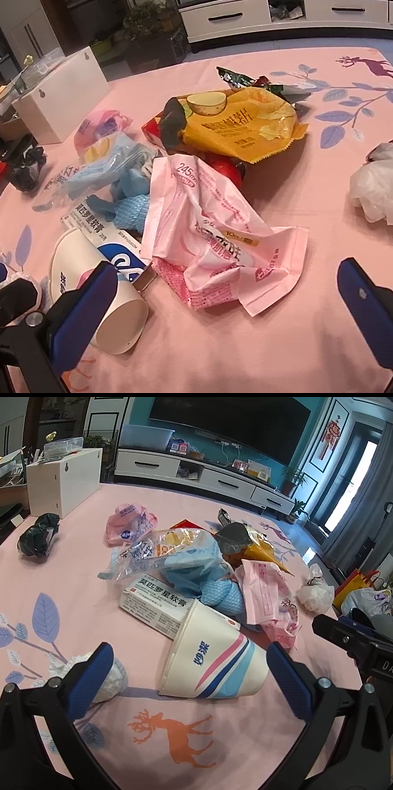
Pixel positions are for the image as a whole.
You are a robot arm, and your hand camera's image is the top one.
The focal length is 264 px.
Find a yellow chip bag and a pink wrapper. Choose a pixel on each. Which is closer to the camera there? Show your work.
Yellow chip bag: pixel (237, 124), depth: about 22.6 cm
Pink wrapper: pixel (224, 234), depth: about 16.6 cm
Depths: 16.6 < 22.6
Closer: pink wrapper
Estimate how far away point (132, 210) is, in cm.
21.9
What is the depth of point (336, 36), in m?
1.532
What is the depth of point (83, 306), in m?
0.076
